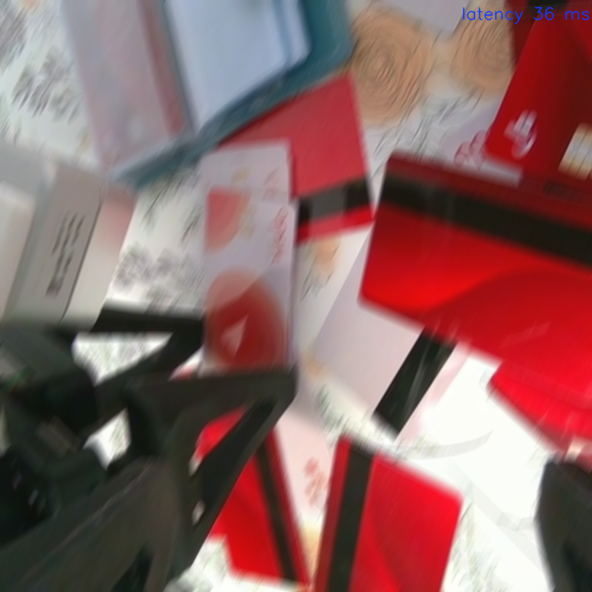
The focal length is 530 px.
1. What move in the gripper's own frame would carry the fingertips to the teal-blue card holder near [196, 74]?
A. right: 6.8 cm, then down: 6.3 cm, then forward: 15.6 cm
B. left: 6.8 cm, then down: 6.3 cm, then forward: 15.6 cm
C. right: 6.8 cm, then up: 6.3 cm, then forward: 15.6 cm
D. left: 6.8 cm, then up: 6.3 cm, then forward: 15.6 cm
D
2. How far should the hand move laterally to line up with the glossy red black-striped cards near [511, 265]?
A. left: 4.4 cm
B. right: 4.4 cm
B
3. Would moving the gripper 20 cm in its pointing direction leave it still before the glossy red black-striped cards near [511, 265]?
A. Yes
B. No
B
